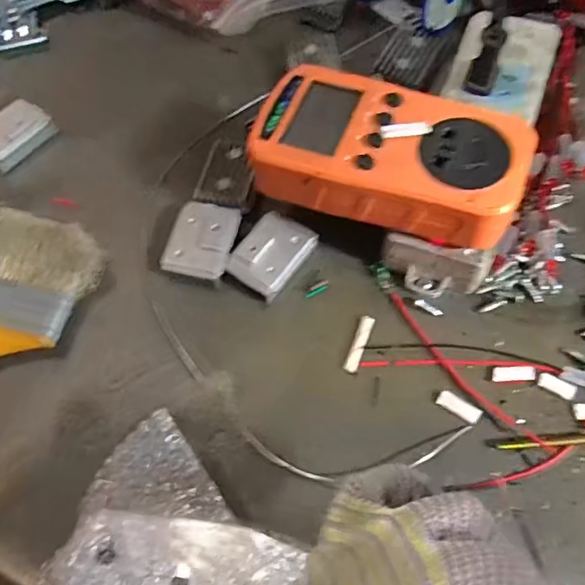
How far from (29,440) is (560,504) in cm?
24.9

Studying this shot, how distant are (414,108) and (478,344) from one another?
4.81 inches

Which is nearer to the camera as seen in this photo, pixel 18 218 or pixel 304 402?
pixel 304 402

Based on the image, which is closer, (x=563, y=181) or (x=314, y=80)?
(x=314, y=80)

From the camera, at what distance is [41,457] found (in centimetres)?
25.5

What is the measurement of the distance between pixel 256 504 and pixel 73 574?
7.8 centimetres

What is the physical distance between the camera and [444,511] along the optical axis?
0.162 meters

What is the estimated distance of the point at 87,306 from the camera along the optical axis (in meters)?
0.284

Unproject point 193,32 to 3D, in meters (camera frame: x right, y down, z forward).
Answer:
(-0.072, -0.188, 0.384)

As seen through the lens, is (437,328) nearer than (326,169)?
No

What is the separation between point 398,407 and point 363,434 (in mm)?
22

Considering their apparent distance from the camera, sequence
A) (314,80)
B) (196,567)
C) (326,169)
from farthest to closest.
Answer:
(314,80)
(326,169)
(196,567)

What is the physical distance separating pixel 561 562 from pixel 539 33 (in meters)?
0.297

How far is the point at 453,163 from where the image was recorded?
24.1 centimetres

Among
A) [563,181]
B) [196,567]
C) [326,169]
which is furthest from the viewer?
[563,181]

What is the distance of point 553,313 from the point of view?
0.277 metres

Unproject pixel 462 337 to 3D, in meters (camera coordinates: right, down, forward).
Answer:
(0.088, 0.023, 0.274)

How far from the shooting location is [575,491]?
0.239 meters

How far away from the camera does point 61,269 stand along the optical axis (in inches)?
11.13

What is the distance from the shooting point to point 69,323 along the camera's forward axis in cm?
27.9

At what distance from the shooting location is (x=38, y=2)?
39.9 cm

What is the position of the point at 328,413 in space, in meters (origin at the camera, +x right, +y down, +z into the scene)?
(0.018, 0.059, 0.261)

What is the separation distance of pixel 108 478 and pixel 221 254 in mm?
125
